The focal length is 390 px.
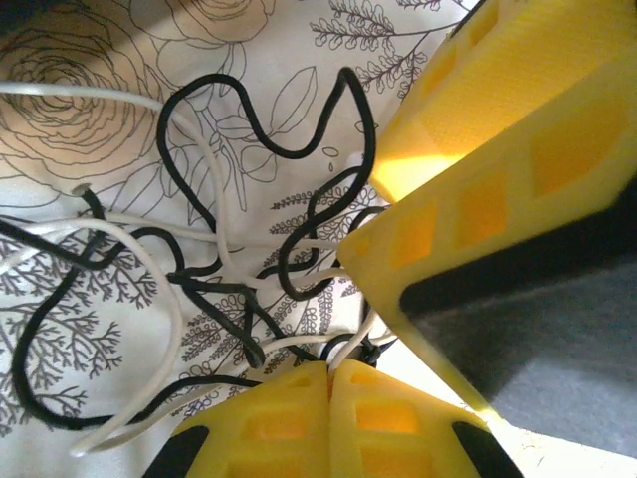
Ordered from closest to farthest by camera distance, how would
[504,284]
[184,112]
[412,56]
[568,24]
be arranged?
[504,284] < [568,24] < [184,112] < [412,56]

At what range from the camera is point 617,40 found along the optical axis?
61 millimetres

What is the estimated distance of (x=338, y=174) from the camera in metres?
0.100

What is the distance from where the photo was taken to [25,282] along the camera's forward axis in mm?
74

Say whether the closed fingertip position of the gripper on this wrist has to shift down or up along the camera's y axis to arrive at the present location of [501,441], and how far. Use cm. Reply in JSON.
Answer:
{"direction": "down", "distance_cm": 2.9}

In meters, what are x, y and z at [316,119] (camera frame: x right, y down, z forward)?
(-0.002, -0.030, 0.098)

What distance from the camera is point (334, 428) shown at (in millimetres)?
63

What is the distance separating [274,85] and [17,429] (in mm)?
90

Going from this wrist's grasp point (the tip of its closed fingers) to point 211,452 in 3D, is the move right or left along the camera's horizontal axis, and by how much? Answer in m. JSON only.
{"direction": "left", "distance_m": 0.018}

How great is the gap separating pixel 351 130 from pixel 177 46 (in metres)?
0.046

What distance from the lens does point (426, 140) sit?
0.277ft

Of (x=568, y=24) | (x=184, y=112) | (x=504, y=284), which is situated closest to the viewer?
(x=504, y=284)

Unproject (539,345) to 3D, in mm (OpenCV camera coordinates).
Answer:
(22, 11, 39)

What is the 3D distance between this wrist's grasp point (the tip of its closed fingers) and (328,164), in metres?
0.054

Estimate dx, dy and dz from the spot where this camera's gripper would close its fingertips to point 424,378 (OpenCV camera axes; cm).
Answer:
(2.7, 0.5, 1.5)

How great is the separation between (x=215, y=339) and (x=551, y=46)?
8.6 centimetres

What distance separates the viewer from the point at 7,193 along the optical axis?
2.89 inches

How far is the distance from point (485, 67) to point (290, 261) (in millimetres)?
58

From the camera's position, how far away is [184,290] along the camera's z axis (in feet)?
0.278

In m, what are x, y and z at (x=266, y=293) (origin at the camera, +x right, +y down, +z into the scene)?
(-0.013, 0.013, 0.093)

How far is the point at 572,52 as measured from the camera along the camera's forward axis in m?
0.063

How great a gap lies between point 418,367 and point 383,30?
0.311 feet

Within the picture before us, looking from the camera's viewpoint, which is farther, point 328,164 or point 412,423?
point 328,164

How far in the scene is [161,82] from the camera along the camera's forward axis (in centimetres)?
8.5

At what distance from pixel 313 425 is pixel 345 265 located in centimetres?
2.8

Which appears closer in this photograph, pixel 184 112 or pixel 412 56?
pixel 184 112

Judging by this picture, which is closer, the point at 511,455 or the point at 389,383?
the point at 389,383
